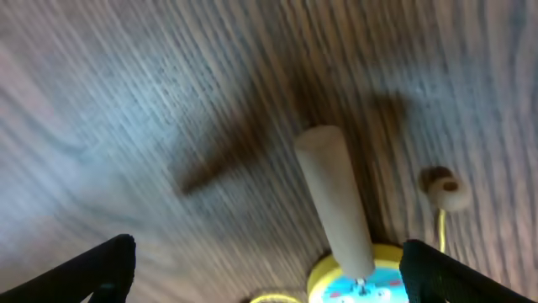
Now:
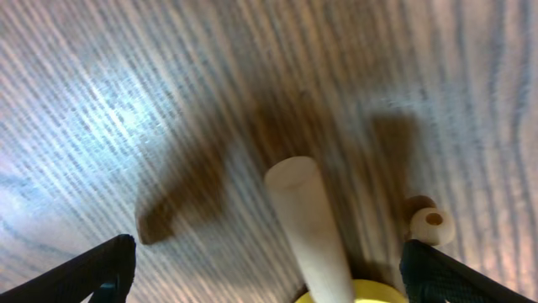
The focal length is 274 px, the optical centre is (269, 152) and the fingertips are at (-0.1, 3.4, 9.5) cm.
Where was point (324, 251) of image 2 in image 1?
[346, 212]
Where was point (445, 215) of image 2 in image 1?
[462, 183]
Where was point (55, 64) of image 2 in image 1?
[111, 43]
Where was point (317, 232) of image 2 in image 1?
[340, 192]
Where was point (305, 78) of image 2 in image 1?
[333, 53]
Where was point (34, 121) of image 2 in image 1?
[91, 95]
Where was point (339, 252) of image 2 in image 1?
[360, 214]
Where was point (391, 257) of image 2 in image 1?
[409, 221]
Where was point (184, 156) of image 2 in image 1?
[220, 125]
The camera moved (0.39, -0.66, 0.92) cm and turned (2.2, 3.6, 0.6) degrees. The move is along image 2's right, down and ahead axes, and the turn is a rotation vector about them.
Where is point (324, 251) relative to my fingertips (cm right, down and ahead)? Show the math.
Same point in image 1: (346, 212)
Lens distortion: small
Without the rotation = (346, 212) rotated by (-2.2, -3.6, -0.6) degrees = (329, 221)
Parallax in y = 221 - 251 = -30 px
Pixels from centre = 221 - 152 = 69 px
Depth = (focal length * move down - pixels from centre * move ahead) / parallax = (274 * (-0.66) - 69 * 0.92) / (-30) = (-180.84 - 63.48) / (-30) = -244.32 / (-30) = 8.1 cm
Right of the camera = (x - centre x) * depth / focal length = (324 - 269) * 8.1 / 274 = 1.6 cm
Down from the camera = (y - centre y) * depth / focal length = (251 - 152) * 8.1 / 274 = 2.9 cm
From the fingertips = (right, down, depth) - fingertips = (1.6, 2.9, 8.1) - (-0.1, 3.4, 9.5) = (1.7, -0.5, -1.4) cm
Between the fingers? maybe
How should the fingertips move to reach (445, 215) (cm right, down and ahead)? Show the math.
Same point in image 1: (462, 183)
Lens distortion: small
Without the rotation = (462, 183) rotated by (-2.2, -3.6, -0.6) degrees = (438, 190)
Parallax in y = 190 - 215 = -25 px
Pixels from centre = 190 - 152 = 38 px
Depth = (focal length * move down - pixels from centre * move ahead) / parallax = (274 * (-0.66) - 38 * 0.92) / (-25) = (-180.84 - 34.96) / (-25) = -215.8 / (-25) = 8.6 cm
Right of the camera = (x - centre x) * depth / focal length = (445 - 269) * 8.6 / 274 = 5.5 cm
Down from the camera = (y - centre y) * depth / focal length = (215 - 152) * 8.6 / 274 = 2.0 cm
From the fingertips = (right, down, depth) - fingertips = (5.5, 2.0, 8.6) - (-0.1, 3.4, 9.5) = (5.6, -1.4, -0.9) cm
Between the fingers? no
